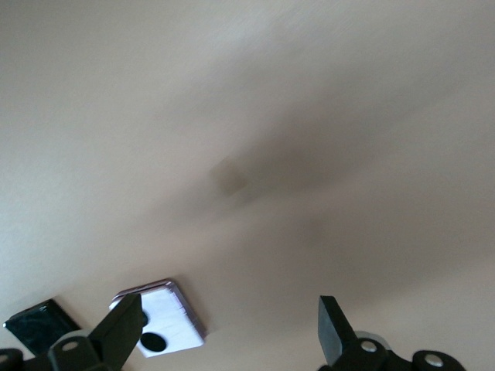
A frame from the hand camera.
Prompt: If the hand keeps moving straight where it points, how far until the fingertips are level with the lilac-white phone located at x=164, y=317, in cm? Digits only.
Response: 14.0

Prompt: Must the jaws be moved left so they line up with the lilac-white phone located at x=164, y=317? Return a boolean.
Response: True

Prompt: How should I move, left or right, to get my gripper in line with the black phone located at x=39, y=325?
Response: left

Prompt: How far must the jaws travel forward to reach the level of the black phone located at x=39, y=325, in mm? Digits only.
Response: 166

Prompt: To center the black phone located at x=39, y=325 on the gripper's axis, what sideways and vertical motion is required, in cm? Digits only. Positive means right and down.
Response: [-23.1, 10.9]

